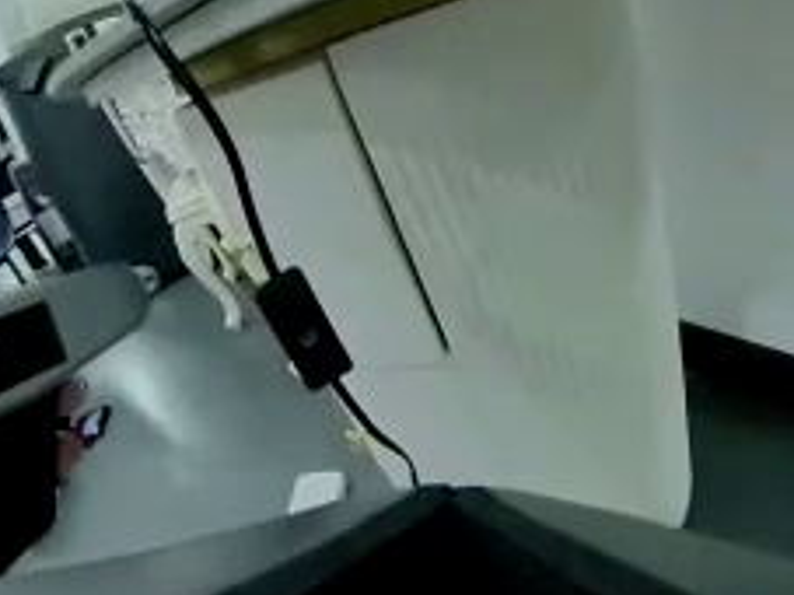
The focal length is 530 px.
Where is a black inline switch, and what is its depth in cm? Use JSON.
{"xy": [288, 306], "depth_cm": 24.4}
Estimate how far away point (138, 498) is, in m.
1.020
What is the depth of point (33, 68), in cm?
158.4
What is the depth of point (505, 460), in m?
0.435
